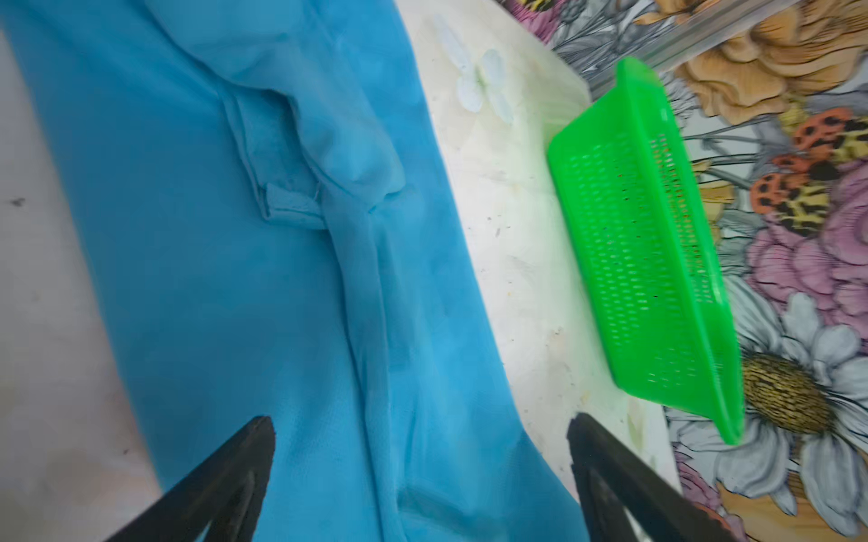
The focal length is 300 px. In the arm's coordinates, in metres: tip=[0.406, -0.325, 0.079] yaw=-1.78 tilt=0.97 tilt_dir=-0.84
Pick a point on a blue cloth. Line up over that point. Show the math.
Blue cloth: pixel (281, 281)
Going straight down, the gripper lands at: (335, 406)
Offset right in the picture ≈ -0.030 m
Offset up in the picture ≈ 0.052 m
Picture right, in the arm's axes = (cos(yaw), sin(yaw)) = (cos(-1.78), sin(-1.78)) = (-0.208, -0.978)
Picture up, in the arm's axes = (-sin(yaw), cos(yaw)) = (0.978, -0.208)
Move = offset right × picture right + offset up × picture up = -0.030 × (-0.208, -0.978) + 0.052 × (0.978, -0.208) = (0.057, 0.019) m
New position = tip + move = (0.406, -0.325) + (0.057, 0.019) = (0.463, -0.306) m
Distance to move = √(0.057² + 0.019²) = 0.060 m
Lined up already (within 0.02 m)? 0.060 ≥ 0.02, so no
